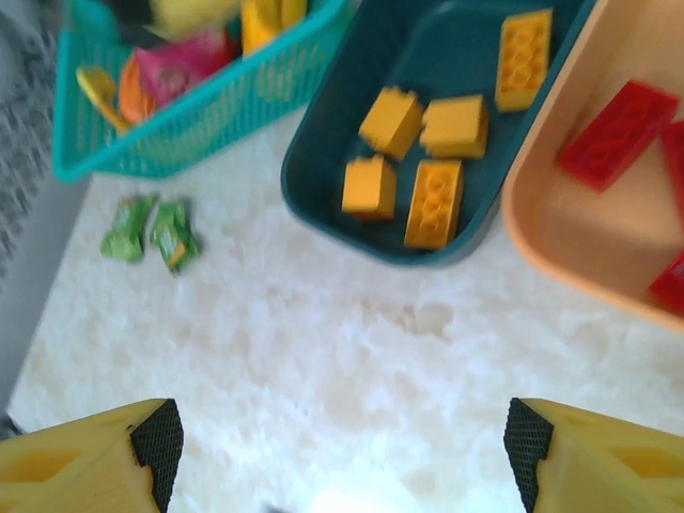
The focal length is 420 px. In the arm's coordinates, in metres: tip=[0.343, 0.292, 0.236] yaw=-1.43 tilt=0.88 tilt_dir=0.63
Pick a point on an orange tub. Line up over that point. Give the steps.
Orange tub: at (609, 243)
Spot straight below the gripper: (506, 397)
Error right in the image ≈ 0.074 m
Error up in the image ≈ 0.095 m
Image right, in the arm's axes = (cos(yaw), sin(yaw)) = (cos(-1.43), sin(-1.43)) = (0.140, -0.990)
Image up, in the arm's axes = (-sin(yaw), cos(yaw)) = (0.990, 0.140)
Move = error right × image right + error up × image up = 0.074 × (0.140, -0.990) + 0.095 × (0.990, 0.140) = (0.104, -0.060) m
New position = tip + move = (0.343, 0.292) + (0.104, -0.060) = (0.447, 0.232) m
Distance to move = √(0.104² + (-0.060)²) = 0.120 m
Lined up to begin with (within 0.02 m)? 0.120 ≥ 0.02, so no
